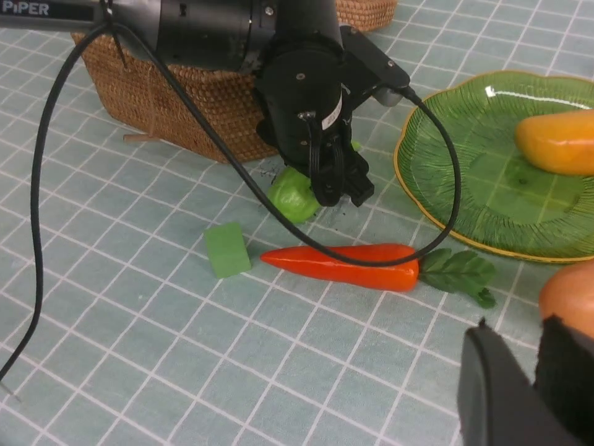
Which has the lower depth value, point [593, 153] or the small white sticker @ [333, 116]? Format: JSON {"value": "small white sticker @ [333, 116]"}
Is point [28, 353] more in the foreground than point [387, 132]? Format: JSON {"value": true}
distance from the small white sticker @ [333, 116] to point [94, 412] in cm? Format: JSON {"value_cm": 30.4}
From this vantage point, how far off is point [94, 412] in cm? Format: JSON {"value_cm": 45.8}
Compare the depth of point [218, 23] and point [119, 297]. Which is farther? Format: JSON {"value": "point [119, 297]"}
